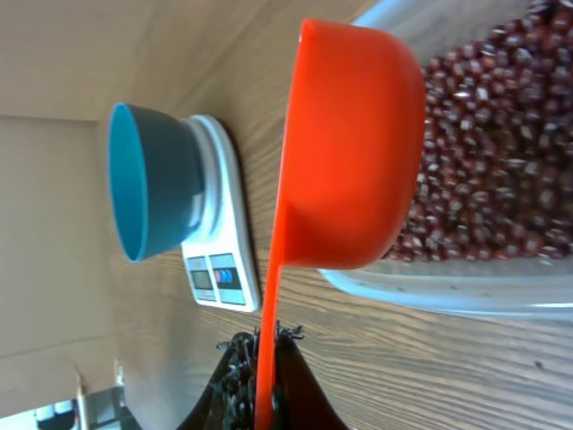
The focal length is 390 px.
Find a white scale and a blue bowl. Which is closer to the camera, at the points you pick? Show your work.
White scale: at (218, 247), depth ≈ 41.6 cm
Blue bowl: at (153, 164), depth ≈ 34.2 cm
Comparison: 34.2 < 41.6
Closer: blue bowl
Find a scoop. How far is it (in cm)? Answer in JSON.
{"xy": [356, 98], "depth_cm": 8.8}
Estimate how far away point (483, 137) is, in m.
0.16
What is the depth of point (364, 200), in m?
0.09
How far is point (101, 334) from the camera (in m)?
1.10
